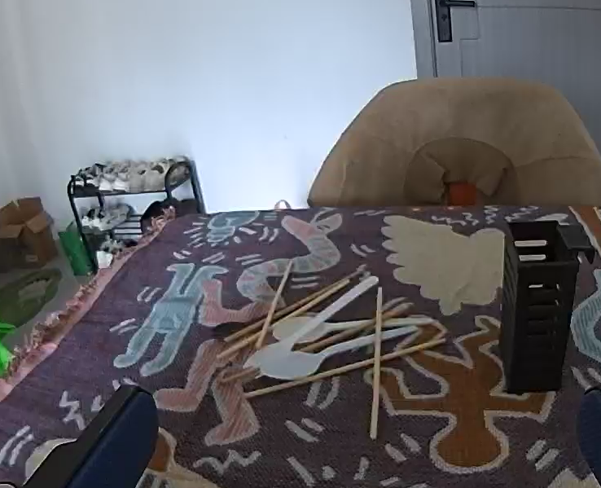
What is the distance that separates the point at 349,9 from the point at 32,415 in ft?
5.613

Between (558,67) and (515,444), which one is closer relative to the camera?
(515,444)

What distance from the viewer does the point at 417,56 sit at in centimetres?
172.5

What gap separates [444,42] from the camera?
1.671 metres

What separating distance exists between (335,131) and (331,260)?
4.637 ft

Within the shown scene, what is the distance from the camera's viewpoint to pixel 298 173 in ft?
6.857

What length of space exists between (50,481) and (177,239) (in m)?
0.699

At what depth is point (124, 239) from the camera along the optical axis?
233.7 cm

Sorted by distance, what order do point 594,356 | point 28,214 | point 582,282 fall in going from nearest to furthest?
1. point 594,356
2. point 582,282
3. point 28,214

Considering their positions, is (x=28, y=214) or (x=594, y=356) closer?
(x=594, y=356)

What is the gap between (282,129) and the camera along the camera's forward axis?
2.018 metres

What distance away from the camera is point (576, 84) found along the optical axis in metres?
1.583

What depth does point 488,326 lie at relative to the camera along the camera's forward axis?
1.485ft

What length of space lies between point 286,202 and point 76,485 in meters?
2.038

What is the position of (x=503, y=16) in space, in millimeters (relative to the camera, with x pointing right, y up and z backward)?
(706, 823, -1561)

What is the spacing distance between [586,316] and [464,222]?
10.34 inches

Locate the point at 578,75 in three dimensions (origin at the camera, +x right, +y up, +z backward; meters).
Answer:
(1.004, 0.630, -1.566)

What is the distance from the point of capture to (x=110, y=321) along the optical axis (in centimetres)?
57.0

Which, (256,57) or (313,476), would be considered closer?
(313,476)

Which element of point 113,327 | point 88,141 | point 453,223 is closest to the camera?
point 113,327

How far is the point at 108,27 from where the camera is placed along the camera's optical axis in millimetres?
2019

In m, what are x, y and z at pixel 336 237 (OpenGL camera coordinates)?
(0.049, 0.009, -0.680)

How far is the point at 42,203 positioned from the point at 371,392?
9.027 feet
